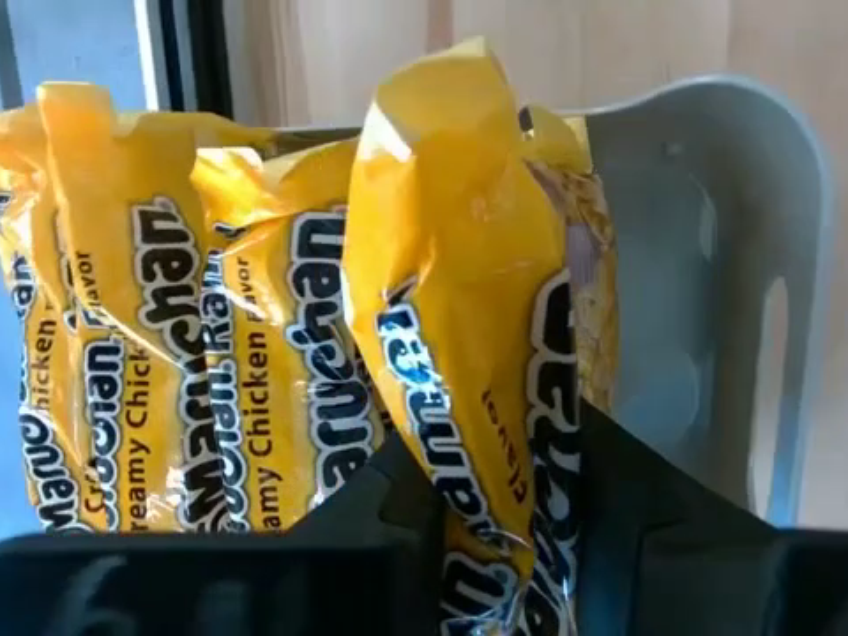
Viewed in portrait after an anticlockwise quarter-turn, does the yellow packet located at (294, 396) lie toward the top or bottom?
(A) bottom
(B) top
A
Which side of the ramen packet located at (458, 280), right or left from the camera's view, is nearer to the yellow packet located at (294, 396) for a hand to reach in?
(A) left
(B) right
A
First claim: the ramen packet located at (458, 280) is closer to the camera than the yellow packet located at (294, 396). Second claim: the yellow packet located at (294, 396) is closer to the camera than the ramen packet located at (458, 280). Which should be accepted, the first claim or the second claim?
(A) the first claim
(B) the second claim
A
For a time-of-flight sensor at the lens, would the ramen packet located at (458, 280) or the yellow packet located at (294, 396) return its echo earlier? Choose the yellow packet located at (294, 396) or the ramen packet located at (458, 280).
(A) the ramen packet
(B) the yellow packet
A
